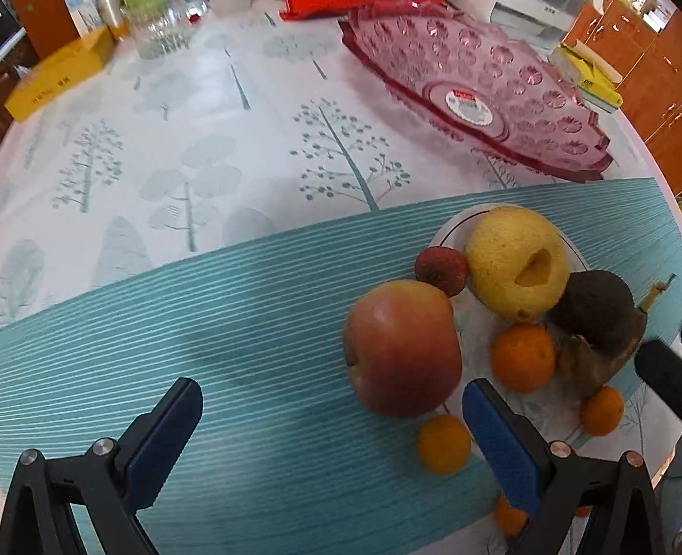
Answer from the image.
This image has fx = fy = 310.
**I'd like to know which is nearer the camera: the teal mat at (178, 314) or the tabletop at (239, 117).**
the teal mat

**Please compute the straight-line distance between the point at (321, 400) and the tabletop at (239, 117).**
~23.4cm

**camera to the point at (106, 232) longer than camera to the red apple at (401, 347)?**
yes

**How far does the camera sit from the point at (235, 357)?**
~17.3cm

